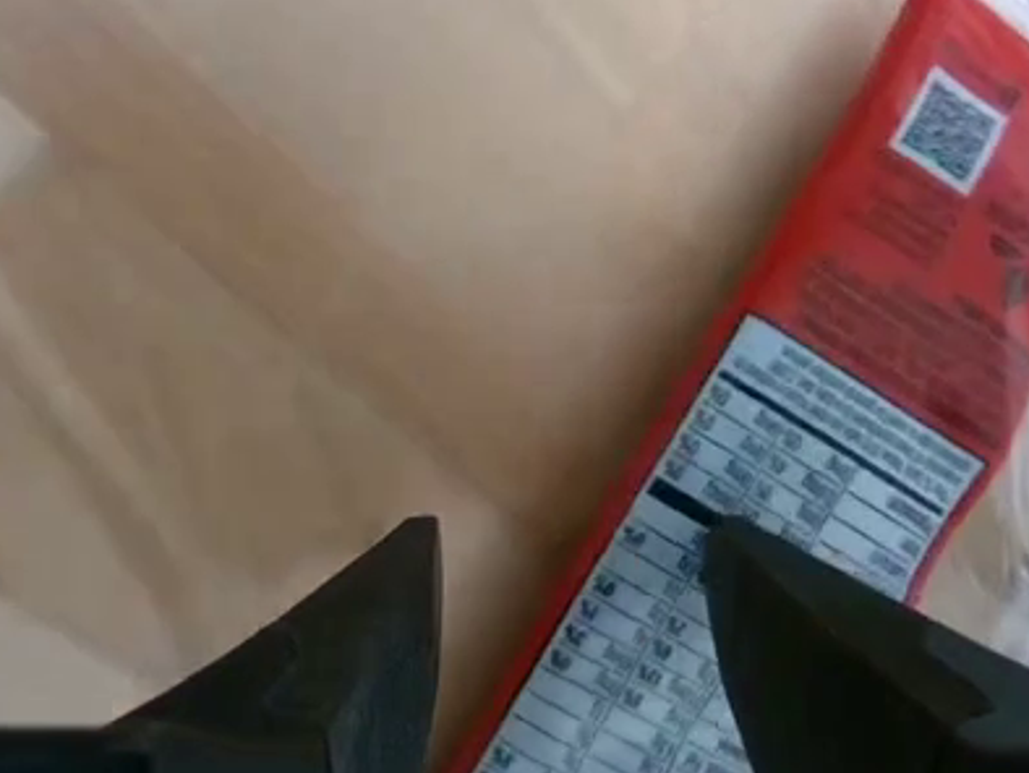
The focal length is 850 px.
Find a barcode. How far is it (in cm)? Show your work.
Location: (946, 137)
Edge pixels: (913, 106), (987, 155)
Size in pixels = sqrt((987 - 913)^2 + (155 - 106)^2) = 89 px
Real size ≈ 1.1 cm
Depth = focal length * real size / size in pixels = 850 * 1.1 / 89 = 10.5 cm
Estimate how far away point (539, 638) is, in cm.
10.9
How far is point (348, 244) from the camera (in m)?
0.104
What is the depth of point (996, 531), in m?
0.115
